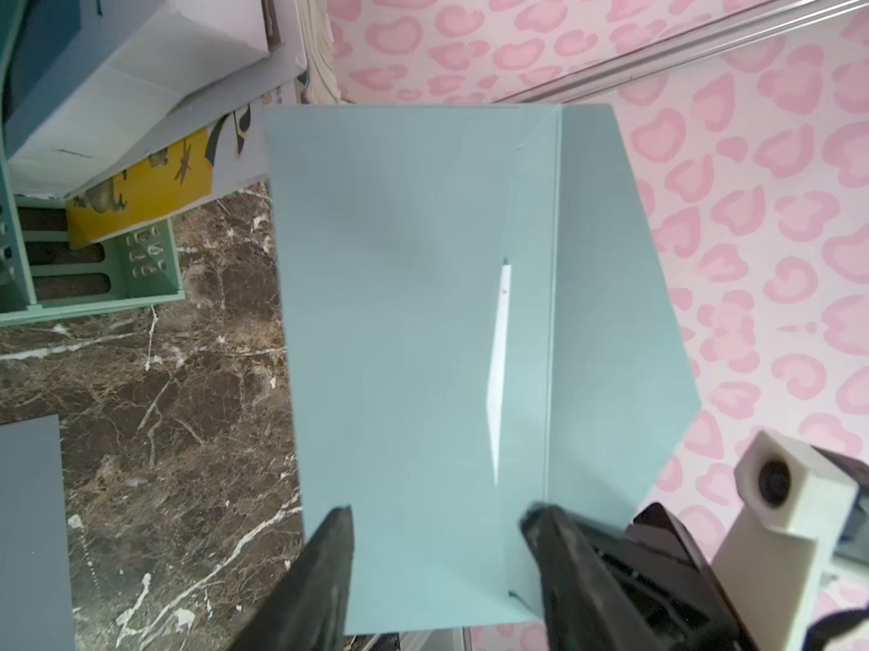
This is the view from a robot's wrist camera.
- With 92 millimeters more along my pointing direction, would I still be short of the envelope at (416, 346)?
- no
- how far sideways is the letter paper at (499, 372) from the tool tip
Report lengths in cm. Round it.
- Looks like 2 centimeters right.
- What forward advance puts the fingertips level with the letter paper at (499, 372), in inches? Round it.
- Roughly 3 inches.
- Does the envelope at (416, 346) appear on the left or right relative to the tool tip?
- Should be left.
